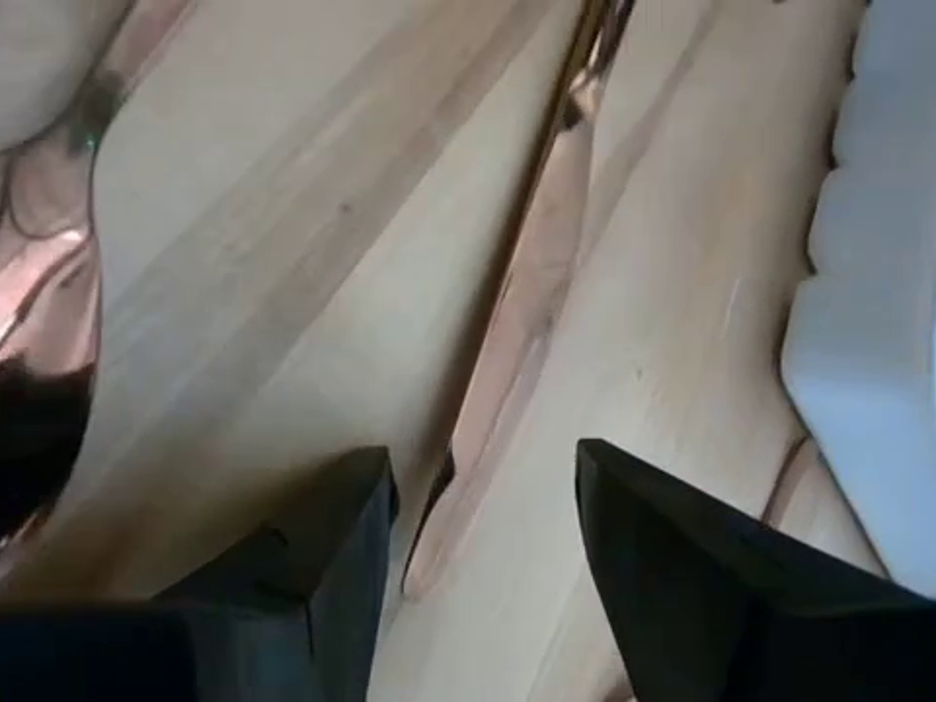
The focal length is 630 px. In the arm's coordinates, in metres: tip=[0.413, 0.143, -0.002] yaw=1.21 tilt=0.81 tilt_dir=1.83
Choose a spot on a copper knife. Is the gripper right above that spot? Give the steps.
Copper knife: at (515, 332)
Spot straight below the gripper: (450, 459)
Offset right in the picture ≈ 0.016 m
Offset up in the picture ≈ 0.024 m
Picture right, in the arm's axes = (cos(yaw), sin(yaw)) = (cos(1.21), sin(1.21)) = (0.353, 0.936)
Picture up, in the arm's axes = (-sin(yaw), cos(yaw)) = (-0.936, 0.353)
Move = offset right × picture right + offset up × picture up = 0.016 × (0.353, 0.936) + 0.024 × (-0.936, 0.353) = (-0.017, 0.023) m
New position = tip + move = (0.413, 0.143) + (-0.017, 0.023) = (0.396, 0.166) m
Distance to move = √((-0.017)² + 0.023²) = 0.029 m
Lined up (within 0.02 m)? 0.029 ≥ 0.02, so no
